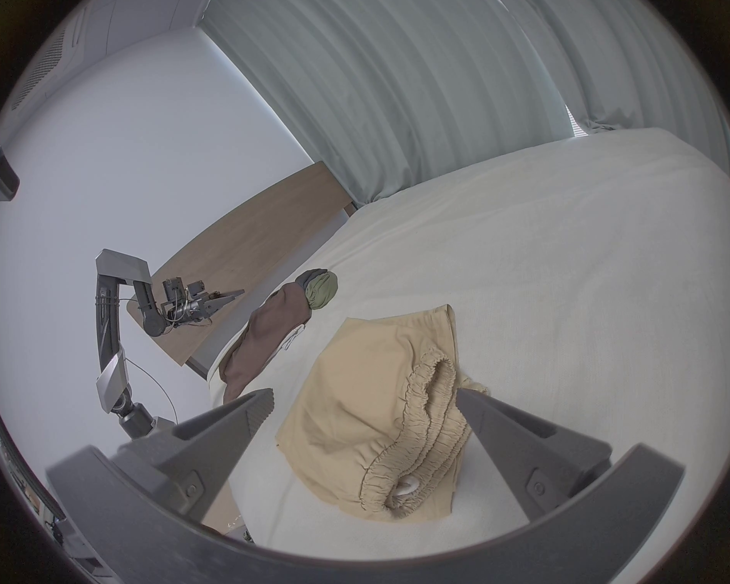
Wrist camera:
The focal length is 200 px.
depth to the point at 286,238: 110.3 cm.
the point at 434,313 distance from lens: 27.9 cm.
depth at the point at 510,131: 65.9 cm.
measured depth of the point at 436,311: 28.5 cm.
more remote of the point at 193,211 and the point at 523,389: The point at 193,211.
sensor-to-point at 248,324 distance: 59.8 cm.
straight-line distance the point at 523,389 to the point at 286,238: 120.4 cm.
